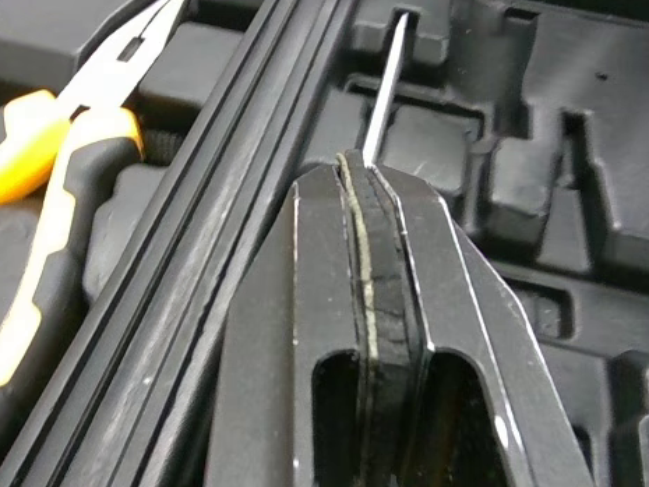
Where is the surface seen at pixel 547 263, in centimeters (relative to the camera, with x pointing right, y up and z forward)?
(5.4, -0.5, 13.3)

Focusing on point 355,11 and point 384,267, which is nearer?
point 384,267

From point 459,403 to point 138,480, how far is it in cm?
5.9

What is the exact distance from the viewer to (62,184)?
0.410 ft

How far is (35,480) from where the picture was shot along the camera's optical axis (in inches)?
3.53

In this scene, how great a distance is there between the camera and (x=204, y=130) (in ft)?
0.437

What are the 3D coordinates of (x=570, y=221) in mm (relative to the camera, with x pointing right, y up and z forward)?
(62, 6, 138)

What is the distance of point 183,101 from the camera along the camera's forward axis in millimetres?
146

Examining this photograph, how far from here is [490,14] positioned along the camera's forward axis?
0.195 meters

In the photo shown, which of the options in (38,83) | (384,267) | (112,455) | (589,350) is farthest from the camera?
(38,83)

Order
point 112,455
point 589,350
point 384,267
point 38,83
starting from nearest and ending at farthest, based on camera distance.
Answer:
1. point 384,267
2. point 112,455
3. point 589,350
4. point 38,83

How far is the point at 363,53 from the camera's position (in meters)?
0.171

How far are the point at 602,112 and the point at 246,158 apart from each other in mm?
101

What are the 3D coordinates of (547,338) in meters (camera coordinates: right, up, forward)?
(0.050, -0.021, 0.125)

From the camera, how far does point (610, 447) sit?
4.21 inches

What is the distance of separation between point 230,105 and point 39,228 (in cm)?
5.4

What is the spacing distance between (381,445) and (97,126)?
110mm

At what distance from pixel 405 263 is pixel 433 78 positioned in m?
0.120

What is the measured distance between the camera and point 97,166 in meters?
0.129

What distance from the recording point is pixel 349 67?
17.1cm

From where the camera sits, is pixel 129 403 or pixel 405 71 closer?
pixel 129 403

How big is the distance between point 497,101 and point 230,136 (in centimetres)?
8.5

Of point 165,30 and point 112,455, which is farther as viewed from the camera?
point 165,30
